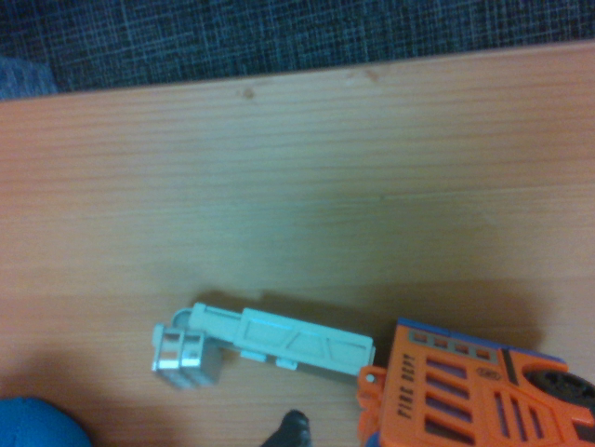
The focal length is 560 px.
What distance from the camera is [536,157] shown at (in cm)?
14.8

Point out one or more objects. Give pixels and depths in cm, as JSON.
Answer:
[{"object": "whitish-grey ladder", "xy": [280, 340], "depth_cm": 15.5}]

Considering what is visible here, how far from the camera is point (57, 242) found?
176 mm

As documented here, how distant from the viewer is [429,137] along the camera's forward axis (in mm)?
151

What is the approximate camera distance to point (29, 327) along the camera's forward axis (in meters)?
0.186

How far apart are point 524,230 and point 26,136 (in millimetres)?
145

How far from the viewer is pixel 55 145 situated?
16.7cm

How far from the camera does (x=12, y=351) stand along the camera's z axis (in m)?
0.189

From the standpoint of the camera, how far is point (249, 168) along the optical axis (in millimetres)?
161

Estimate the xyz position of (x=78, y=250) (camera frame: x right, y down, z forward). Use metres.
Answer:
(-0.068, 0.010, 0.176)

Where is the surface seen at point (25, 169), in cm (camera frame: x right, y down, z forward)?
(-8.2, -1.4, 17.1)

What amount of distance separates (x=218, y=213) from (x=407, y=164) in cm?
5.6

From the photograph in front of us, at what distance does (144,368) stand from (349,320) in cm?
6.9

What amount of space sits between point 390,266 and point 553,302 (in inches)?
1.79

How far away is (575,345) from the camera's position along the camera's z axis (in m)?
0.161
